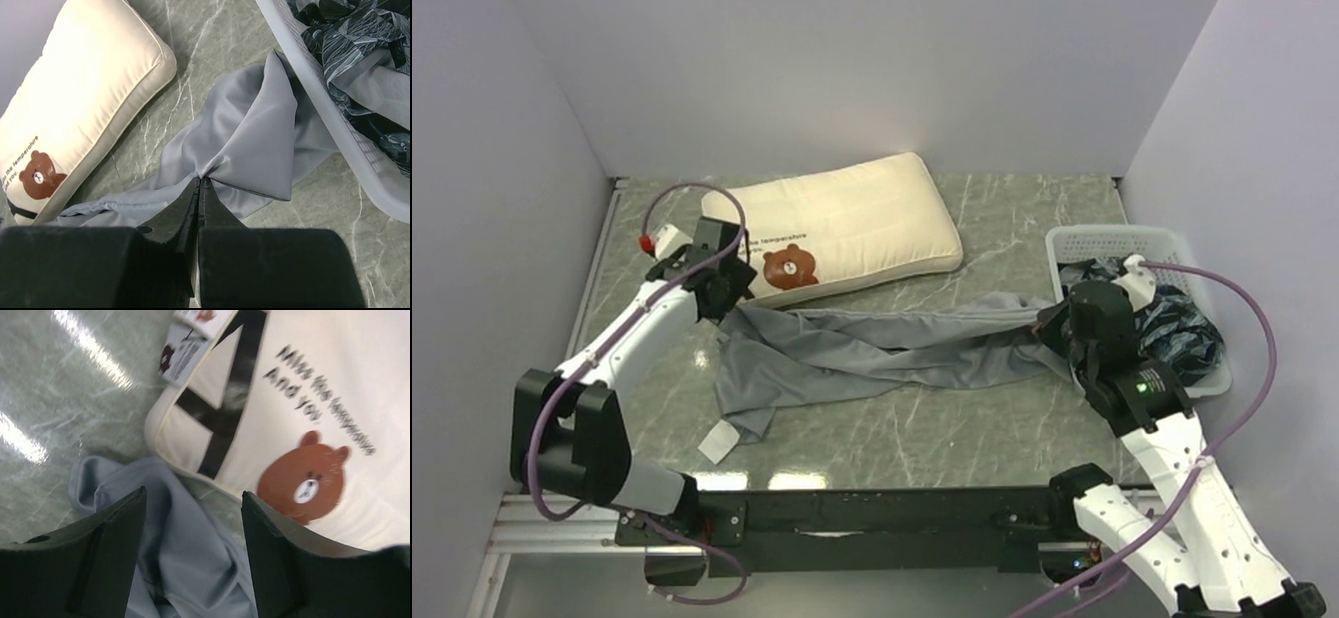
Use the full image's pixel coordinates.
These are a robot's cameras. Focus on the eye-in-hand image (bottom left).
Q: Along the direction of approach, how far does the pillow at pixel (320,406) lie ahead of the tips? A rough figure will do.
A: 0.07 m
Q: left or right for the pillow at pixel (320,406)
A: right
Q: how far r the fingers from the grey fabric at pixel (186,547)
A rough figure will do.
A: 0.09 m
